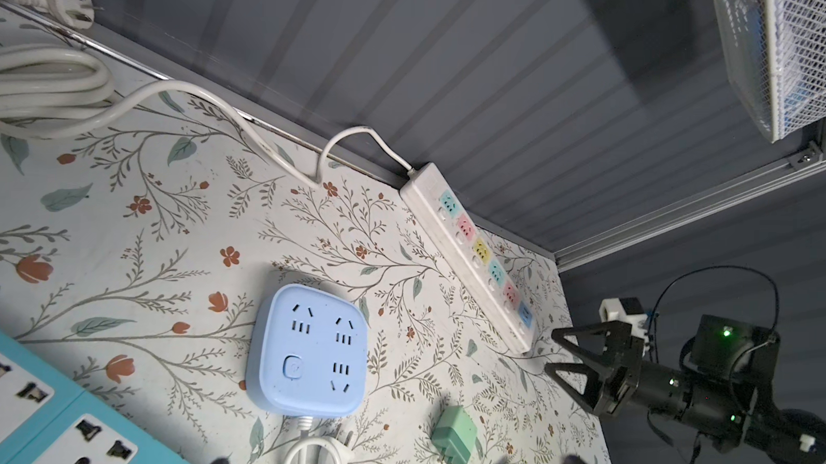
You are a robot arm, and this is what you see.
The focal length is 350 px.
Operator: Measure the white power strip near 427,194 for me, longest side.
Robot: ~12.2 in
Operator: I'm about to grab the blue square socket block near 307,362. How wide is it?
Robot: ~4.0 in
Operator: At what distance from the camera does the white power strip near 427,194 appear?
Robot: ~19.1 in
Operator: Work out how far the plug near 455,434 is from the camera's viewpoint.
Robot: ~14.7 in
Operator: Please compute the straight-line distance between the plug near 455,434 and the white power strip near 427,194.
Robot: ~11.3 in
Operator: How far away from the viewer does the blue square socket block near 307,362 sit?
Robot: ~11.1 in
